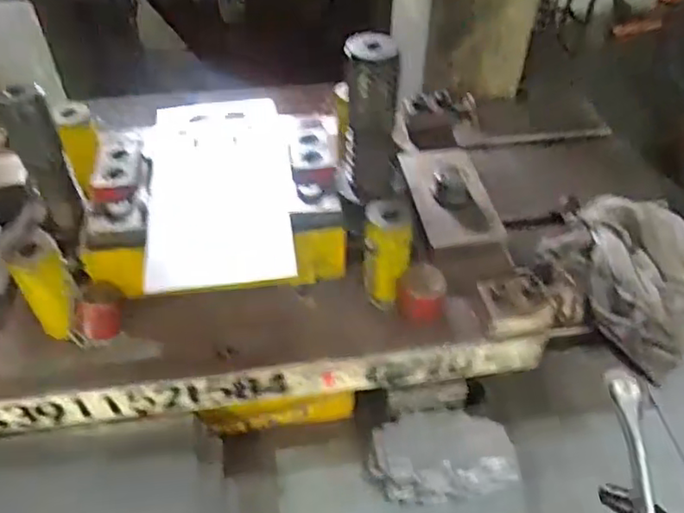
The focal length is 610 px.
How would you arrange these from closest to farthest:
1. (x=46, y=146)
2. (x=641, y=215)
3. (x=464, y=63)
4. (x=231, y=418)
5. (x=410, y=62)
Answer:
(x=46, y=146), (x=231, y=418), (x=641, y=215), (x=464, y=63), (x=410, y=62)

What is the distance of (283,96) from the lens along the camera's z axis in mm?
1599

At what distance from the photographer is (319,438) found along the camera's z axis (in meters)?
0.630

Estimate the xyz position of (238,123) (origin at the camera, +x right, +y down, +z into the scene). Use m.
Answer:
(-0.108, -0.140, 0.641)

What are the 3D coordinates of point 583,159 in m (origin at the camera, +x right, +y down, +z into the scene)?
(0.364, -0.146, 0.919)

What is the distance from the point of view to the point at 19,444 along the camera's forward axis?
1.777 ft

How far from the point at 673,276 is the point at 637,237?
0.062 meters

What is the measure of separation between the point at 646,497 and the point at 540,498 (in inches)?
6.38

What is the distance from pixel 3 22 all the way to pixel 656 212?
100.1 cm

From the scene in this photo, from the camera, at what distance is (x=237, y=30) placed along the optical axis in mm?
2334

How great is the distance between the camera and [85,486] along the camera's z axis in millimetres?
565

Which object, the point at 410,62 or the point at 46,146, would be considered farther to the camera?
the point at 410,62

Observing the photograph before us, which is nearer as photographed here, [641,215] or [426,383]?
[426,383]

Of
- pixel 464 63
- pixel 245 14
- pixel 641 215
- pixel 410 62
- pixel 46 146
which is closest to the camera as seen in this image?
pixel 46 146

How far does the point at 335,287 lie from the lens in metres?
0.593

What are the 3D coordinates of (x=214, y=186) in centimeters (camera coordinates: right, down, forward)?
(-12.0, -6.5, 57.4)

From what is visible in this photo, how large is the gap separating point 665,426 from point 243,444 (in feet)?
1.438

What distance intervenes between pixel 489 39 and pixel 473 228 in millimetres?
489

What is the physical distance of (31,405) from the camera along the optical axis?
52.3cm

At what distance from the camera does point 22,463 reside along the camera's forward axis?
54.1cm

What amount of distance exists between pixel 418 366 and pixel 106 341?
28.5 centimetres

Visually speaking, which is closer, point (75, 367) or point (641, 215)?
point (75, 367)

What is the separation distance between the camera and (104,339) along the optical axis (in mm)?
542
